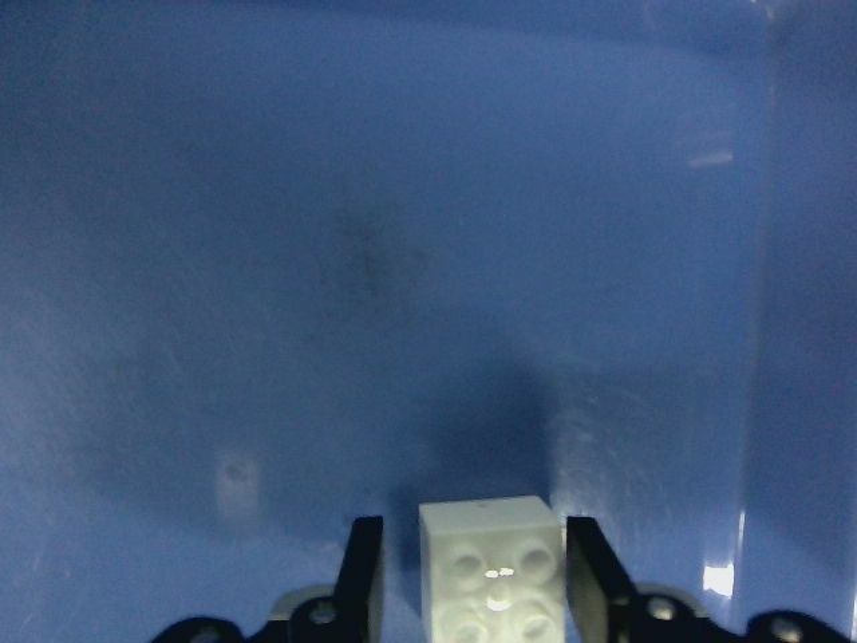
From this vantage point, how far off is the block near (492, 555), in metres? 0.144 m.
